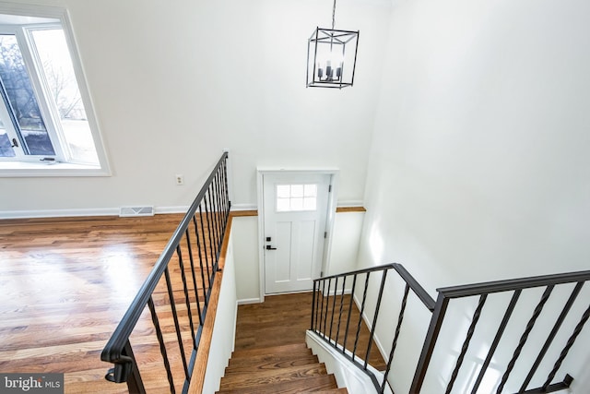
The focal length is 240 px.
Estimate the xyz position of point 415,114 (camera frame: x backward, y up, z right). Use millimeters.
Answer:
(-2357, 821, 1204)

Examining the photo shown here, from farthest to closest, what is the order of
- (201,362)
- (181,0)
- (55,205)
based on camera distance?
(55,205) → (181,0) → (201,362)

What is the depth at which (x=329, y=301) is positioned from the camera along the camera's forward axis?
388 cm

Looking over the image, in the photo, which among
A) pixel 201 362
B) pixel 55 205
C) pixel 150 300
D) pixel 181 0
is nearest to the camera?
pixel 150 300

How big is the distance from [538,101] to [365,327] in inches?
127

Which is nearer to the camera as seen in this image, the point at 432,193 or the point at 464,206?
the point at 464,206

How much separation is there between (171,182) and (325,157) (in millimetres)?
1990

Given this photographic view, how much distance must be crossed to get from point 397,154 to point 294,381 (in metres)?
2.49

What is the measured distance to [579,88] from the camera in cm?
117

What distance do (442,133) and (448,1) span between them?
1043mm

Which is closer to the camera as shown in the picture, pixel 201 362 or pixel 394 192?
pixel 201 362

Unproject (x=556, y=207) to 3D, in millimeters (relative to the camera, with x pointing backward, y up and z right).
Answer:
(-1271, -55, 1410)

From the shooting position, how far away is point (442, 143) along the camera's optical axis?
202 cm

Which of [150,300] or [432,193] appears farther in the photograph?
[432,193]

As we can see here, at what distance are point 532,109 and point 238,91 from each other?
252 centimetres

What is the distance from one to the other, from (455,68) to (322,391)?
2.83m

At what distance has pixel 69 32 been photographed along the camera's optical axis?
2.24 m

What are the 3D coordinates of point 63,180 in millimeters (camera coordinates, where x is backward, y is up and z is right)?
(-2699, 190, -2657)

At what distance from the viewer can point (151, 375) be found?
1.22 metres

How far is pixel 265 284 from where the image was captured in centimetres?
379

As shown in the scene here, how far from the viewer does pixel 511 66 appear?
147cm

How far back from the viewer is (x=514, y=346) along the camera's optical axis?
4.75ft

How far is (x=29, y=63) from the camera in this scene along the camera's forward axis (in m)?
2.38
